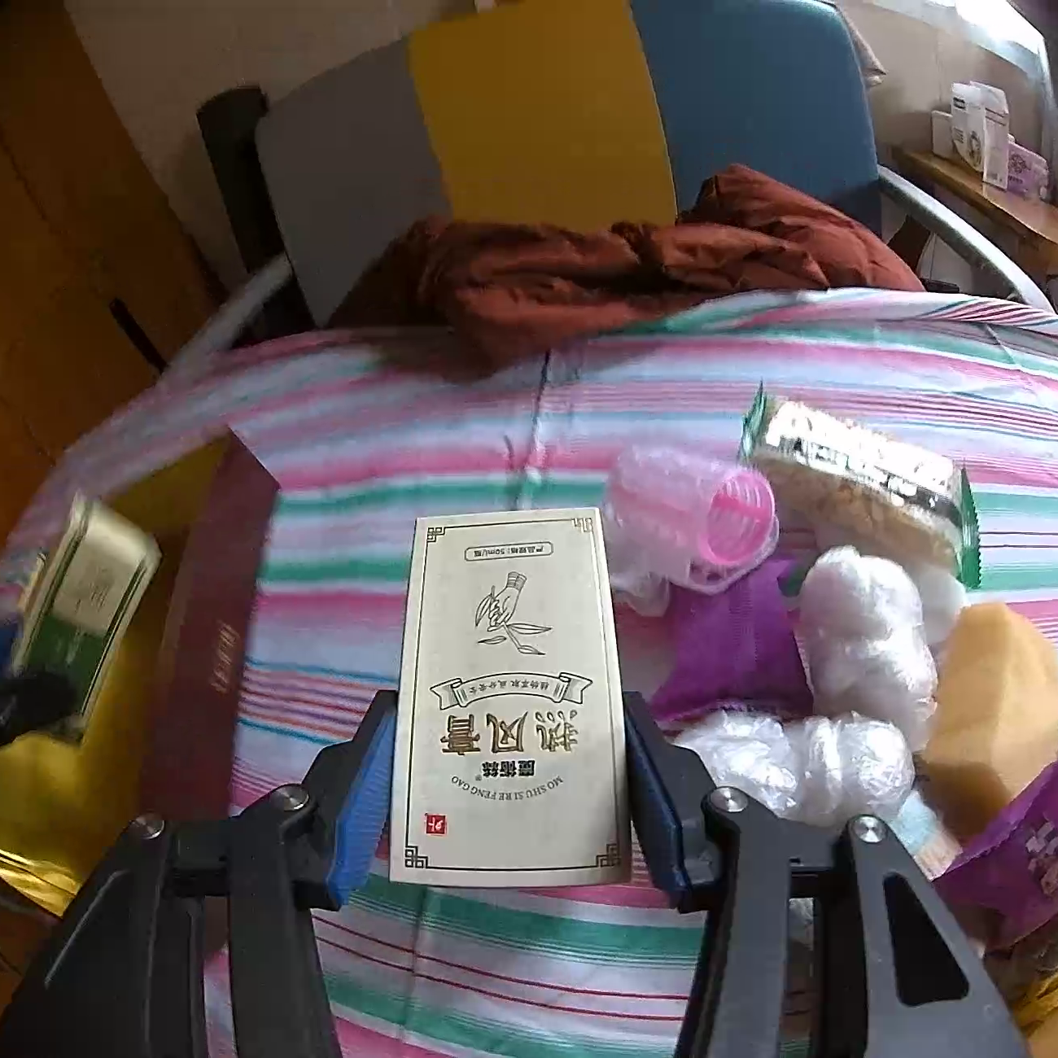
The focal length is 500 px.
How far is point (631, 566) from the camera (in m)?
0.171
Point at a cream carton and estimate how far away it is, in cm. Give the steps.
Location: (511, 692)
Endpoints: (398, 697), (622, 697)
Size in pixels = 622 - 398 = 224 px
True size: about 5.0 cm
Depth = focal length * true size / size in pixels = 500 * 5.0 / 224 = 11.2 cm
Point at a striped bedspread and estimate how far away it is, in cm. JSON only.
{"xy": [804, 391], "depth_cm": 22.7}
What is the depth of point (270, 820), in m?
0.069
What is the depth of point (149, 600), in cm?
28.2
